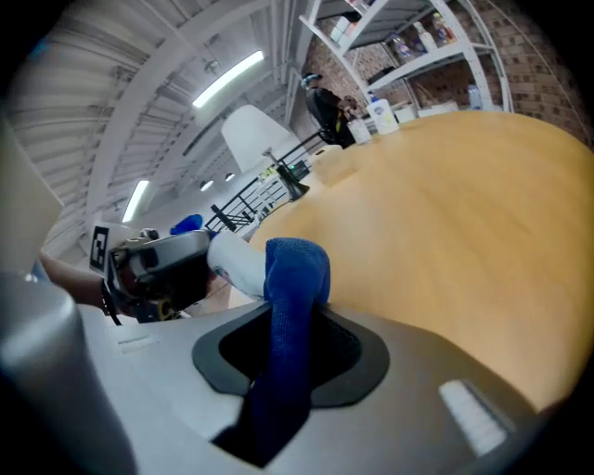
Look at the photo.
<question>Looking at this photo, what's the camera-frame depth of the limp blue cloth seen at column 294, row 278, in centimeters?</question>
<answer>9.4</answer>
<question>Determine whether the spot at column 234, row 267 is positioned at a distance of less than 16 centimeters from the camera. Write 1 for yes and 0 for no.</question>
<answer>1</answer>
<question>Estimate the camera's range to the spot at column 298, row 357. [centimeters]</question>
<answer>7.2</answer>
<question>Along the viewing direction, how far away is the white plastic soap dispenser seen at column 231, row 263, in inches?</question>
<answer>4.6</answer>
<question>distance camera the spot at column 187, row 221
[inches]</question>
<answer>5.6</answer>
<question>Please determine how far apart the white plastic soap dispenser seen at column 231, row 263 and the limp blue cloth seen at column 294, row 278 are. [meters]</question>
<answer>0.061</answer>
